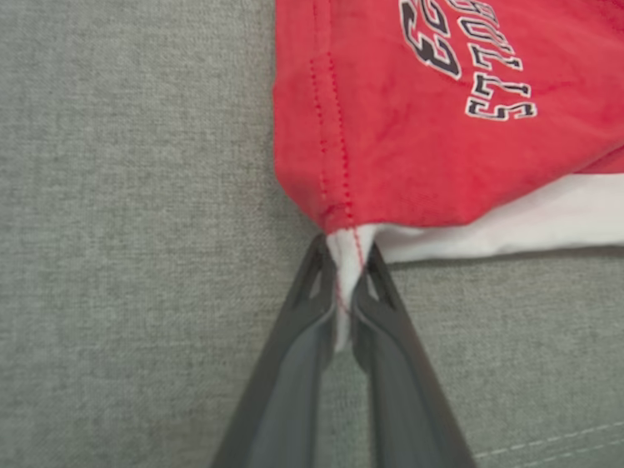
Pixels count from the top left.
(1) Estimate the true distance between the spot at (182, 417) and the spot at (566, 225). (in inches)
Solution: Around 4.7 inches
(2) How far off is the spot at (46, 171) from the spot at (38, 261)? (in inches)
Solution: Around 0.9 inches
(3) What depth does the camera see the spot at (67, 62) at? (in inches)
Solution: Around 4.3 inches
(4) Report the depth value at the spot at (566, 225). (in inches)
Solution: Around 4.8 inches
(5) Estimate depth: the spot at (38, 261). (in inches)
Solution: Around 3.6 inches
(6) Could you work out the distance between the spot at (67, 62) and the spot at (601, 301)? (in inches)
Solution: Around 6.6 inches
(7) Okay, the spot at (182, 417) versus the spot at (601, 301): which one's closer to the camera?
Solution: The spot at (182, 417)
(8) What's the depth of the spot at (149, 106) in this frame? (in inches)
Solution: Around 4.3 inches
